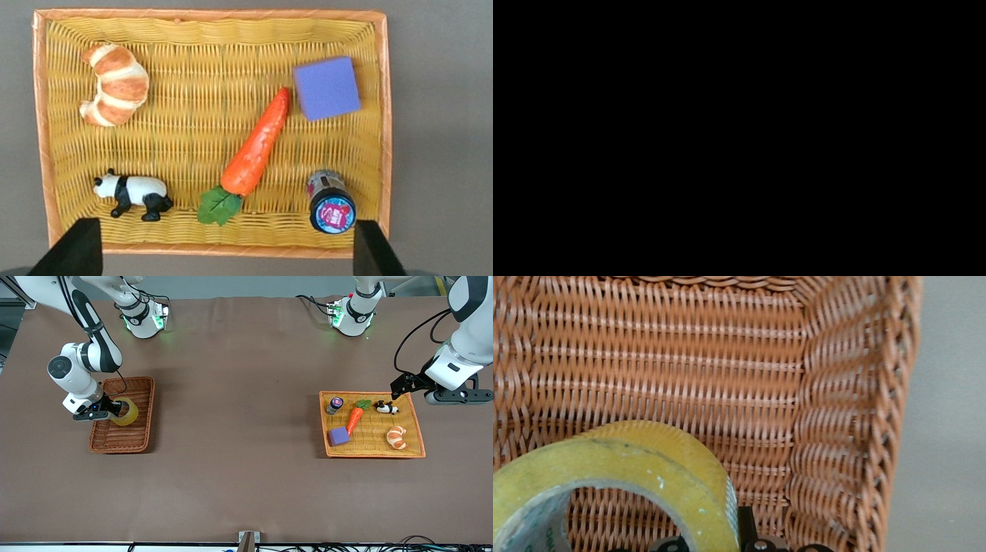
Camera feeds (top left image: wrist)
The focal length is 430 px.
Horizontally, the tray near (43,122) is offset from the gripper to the left.
